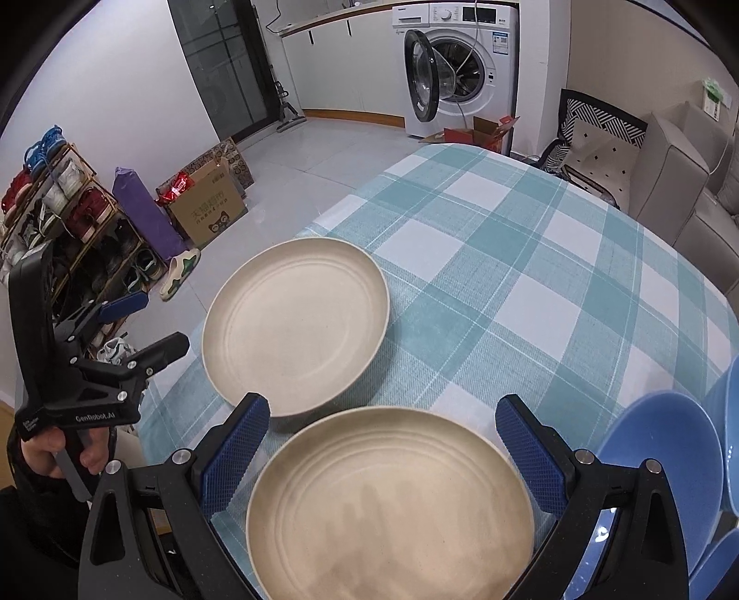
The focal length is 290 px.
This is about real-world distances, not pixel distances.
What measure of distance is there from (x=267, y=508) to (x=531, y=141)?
1492 millimetres

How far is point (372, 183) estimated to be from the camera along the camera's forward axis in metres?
0.39

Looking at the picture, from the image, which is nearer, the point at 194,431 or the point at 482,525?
the point at 482,525

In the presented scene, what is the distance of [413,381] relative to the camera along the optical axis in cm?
23.3

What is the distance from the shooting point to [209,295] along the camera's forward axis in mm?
963

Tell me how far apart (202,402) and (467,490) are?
0.858 ft

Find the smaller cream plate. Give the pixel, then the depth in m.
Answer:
(390, 508), 0.175 m

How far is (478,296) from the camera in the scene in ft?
0.88

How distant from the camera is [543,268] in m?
0.28

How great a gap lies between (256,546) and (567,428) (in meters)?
0.27

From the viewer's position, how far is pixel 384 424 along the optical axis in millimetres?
197

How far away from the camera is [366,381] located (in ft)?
0.78

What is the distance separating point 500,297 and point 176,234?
4.488ft

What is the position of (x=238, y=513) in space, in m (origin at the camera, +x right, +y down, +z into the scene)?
(-0.128, 0.170, 0.183)

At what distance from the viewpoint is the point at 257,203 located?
4.102 ft

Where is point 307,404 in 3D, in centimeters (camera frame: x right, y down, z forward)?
(-6.4, 7.1, 22.6)

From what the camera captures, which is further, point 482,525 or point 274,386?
point 274,386

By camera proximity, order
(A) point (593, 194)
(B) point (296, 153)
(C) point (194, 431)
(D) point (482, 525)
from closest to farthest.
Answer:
1. (D) point (482, 525)
2. (C) point (194, 431)
3. (A) point (593, 194)
4. (B) point (296, 153)
